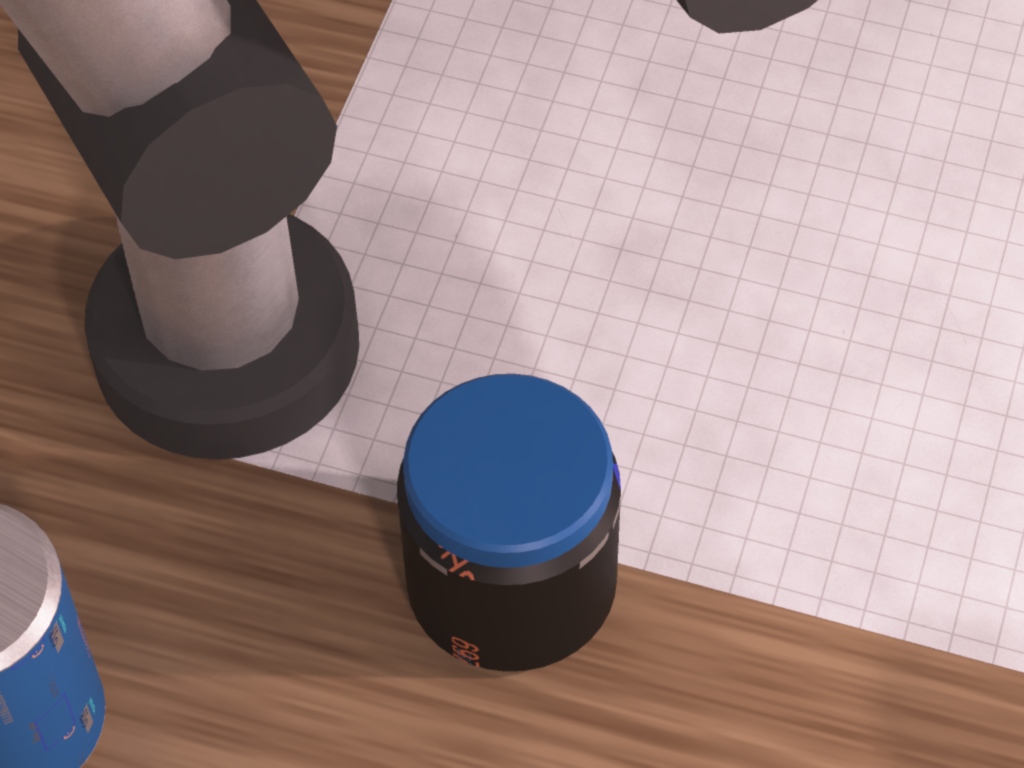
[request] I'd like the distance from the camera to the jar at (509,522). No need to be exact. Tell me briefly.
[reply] 889 mm.
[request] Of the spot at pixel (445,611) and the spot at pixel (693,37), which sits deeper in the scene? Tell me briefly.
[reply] That's the spot at pixel (693,37).
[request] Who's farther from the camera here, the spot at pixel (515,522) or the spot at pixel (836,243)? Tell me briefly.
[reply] Looks like the spot at pixel (836,243).
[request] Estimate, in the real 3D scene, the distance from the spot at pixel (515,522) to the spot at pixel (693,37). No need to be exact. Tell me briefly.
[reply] Straight line: 337 mm.
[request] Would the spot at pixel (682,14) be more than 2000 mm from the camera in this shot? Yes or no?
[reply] No.
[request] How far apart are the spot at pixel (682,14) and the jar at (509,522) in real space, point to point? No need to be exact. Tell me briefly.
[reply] That's roughly 350 mm.
